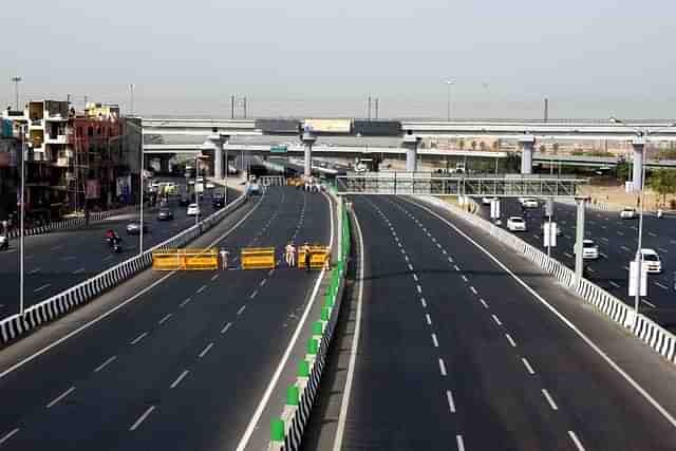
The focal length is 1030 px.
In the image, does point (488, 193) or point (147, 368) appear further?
point (488, 193)

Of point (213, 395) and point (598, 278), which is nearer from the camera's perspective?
point (213, 395)

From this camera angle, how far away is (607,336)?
35688mm

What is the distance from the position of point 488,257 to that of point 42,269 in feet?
88.4

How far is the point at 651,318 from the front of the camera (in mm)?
39656

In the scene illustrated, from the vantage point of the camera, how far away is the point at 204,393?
82.2ft

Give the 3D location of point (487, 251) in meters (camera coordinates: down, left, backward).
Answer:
(1.74, -9.85, -68.00)

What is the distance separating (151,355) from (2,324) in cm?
589

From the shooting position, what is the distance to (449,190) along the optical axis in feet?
196

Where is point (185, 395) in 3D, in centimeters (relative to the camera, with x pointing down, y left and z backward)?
(409, 367, -2481)

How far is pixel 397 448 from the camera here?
20.2 meters

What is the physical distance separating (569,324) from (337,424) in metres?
18.1

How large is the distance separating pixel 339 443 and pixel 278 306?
68.4 feet

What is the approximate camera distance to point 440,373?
28312 millimetres

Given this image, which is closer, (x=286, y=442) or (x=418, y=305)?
(x=286, y=442)

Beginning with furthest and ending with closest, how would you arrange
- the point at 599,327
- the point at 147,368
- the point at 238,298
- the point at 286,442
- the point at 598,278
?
1. the point at 598,278
2. the point at 238,298
3. the point at 599,327
4. the point at 147,368
5. the point at 286,442

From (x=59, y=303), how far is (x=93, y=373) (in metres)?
12.5

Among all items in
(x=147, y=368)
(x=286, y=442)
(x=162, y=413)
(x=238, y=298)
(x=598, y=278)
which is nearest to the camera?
(x=286, y=442)

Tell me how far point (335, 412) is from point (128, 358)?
29.0 feet

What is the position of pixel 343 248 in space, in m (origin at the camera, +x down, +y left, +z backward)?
(1.32, -0.33, -58.84)

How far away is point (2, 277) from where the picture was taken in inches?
2004

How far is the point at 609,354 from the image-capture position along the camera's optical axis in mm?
32062

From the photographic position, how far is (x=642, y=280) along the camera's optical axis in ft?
123
